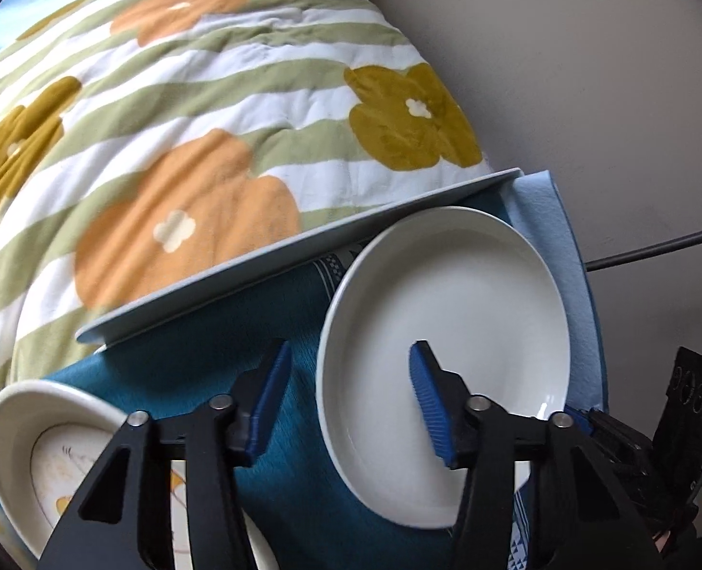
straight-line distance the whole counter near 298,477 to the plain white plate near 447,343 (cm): 11.1
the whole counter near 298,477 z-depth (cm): 13.1
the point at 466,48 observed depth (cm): 48.0
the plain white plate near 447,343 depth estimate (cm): 15.6
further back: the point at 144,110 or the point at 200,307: point at 144,110
